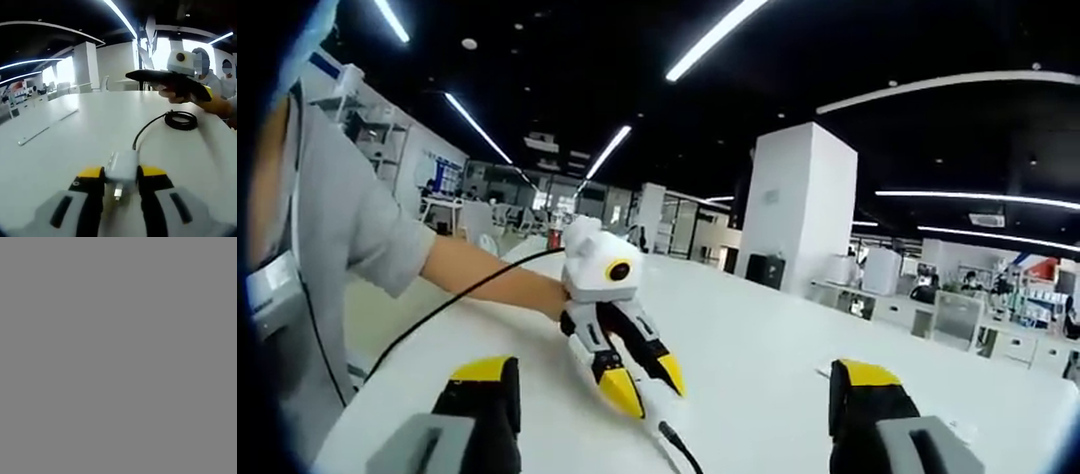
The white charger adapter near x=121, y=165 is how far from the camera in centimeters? 9.9 centimetres.
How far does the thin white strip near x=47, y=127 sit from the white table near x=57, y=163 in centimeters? 19.5 centimetres.
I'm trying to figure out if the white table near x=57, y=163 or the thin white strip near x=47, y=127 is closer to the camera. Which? The white table.
